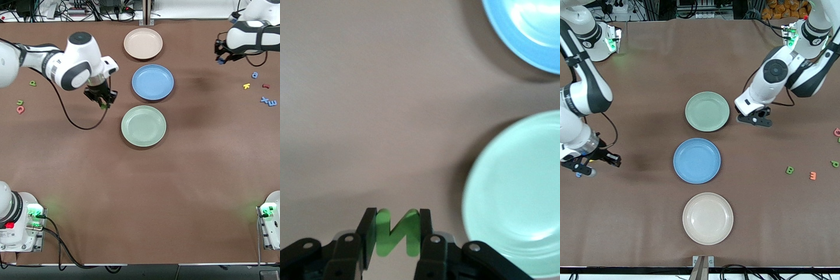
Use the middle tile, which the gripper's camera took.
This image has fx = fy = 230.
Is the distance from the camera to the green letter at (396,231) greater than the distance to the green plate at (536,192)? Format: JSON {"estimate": false}
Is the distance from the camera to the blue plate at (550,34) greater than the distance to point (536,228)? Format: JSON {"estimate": false}
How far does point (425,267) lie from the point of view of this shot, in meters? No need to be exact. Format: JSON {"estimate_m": 0.09}
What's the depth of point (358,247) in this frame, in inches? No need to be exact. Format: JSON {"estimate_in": 4}
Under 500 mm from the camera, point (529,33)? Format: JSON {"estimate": true}
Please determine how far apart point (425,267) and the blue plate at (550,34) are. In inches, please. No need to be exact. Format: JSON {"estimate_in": 10}
